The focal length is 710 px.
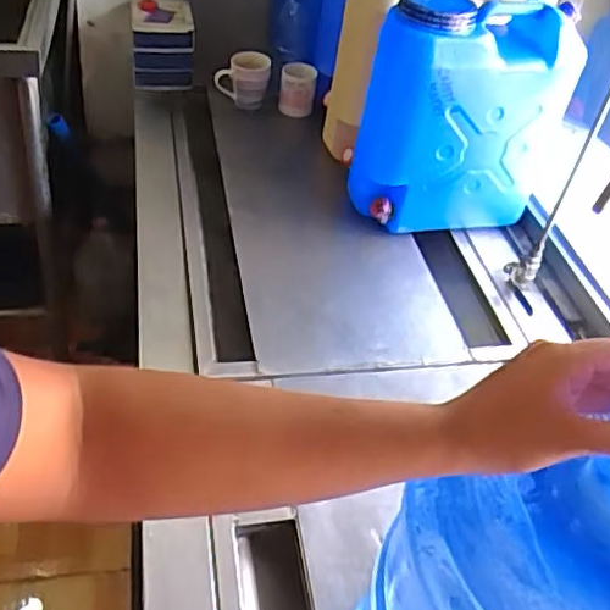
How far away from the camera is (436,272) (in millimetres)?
1291

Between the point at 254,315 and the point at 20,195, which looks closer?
the point at 254,315

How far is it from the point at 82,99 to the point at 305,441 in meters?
1.45

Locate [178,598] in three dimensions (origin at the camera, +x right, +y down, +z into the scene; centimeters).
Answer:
(-13.3, 30.2, 78.9)

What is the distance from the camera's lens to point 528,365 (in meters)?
0.44

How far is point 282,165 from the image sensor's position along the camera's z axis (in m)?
1.44

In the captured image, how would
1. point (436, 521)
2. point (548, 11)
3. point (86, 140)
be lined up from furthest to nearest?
point (86, 140)
point (548, 11)
point (436, 521)

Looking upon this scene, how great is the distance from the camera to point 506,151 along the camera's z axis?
3.836 ft

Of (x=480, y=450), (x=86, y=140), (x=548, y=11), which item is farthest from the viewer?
(x=86, y=140)

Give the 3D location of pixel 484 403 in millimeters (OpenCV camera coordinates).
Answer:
(108, 57, 442)

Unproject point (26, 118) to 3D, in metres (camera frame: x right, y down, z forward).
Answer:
(-0.496, -0.331, 1.220)

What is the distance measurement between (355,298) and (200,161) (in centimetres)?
52.4

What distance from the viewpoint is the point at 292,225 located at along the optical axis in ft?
4.31

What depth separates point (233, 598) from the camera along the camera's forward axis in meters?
0.81

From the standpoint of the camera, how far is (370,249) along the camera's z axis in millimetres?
1256

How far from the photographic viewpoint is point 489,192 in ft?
4.04

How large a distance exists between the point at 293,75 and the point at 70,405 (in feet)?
3.98

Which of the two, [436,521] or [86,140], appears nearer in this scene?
[436,521]

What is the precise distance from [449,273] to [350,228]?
19.4cm

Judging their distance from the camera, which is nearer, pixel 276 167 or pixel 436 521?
pixel 436 521

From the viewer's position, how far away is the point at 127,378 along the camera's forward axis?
16.35 inches

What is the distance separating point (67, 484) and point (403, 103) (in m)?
0.88
